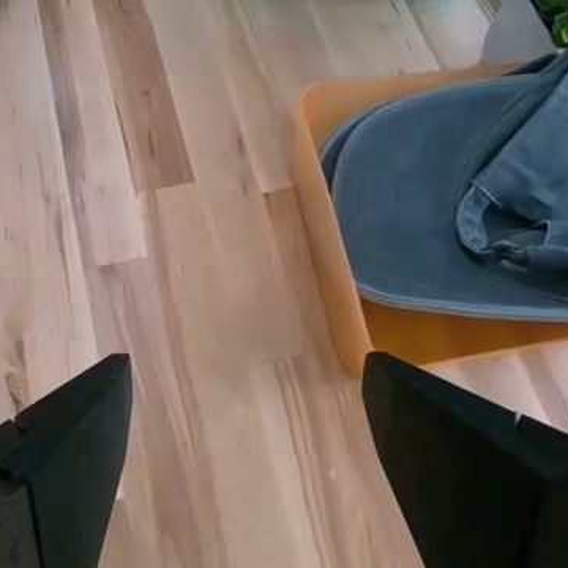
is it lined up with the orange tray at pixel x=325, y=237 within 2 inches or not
No.
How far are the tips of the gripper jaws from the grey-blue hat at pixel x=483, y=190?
27.5 centimetres.
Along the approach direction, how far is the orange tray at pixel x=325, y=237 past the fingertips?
20.9 centimetres.
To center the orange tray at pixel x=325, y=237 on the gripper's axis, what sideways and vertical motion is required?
Right: 6.0 centimetres, then down: 2.8 centimetres.
